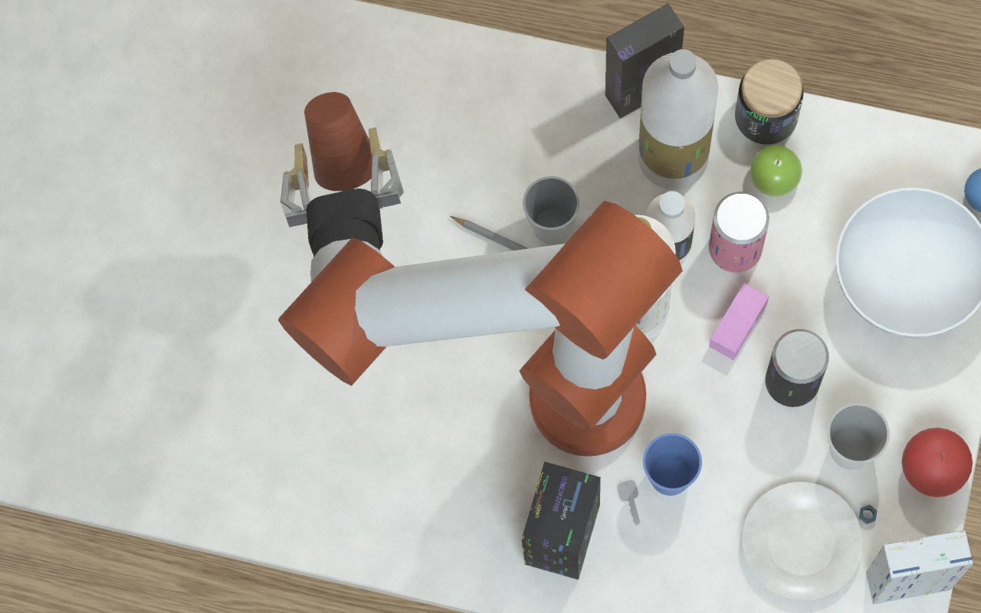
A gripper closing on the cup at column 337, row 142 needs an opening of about 7 cm.
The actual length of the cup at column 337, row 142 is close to 11 cm.
